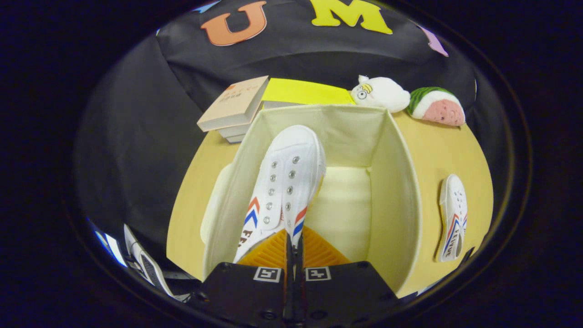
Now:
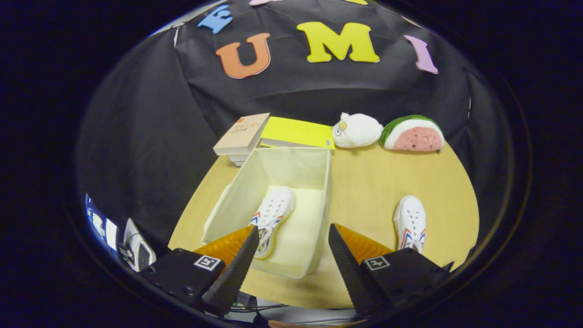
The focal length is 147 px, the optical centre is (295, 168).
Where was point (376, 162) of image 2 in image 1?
[406, 133]
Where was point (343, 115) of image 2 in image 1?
[361, 77]
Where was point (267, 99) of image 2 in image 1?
[262, 64]
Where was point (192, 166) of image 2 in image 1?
[179, 152]
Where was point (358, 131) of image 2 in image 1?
[387, 95]
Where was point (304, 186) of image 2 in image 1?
[333, 164]
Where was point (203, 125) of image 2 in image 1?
[187, 103]
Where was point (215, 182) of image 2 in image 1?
[204, 169]
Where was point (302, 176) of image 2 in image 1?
[336, 149]
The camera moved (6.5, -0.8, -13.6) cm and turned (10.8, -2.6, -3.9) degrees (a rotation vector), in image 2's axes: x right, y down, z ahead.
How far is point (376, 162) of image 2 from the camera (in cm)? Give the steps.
Match in image 1: (406, 133)
Lens distortion: too large to triangulate
Depth by eye ≈ 45.9 cm
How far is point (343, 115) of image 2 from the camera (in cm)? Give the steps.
Match in image 1: (361, 77)
Lens distortion: too large to triangulate
Depth by eye ≈ 54.3 cm
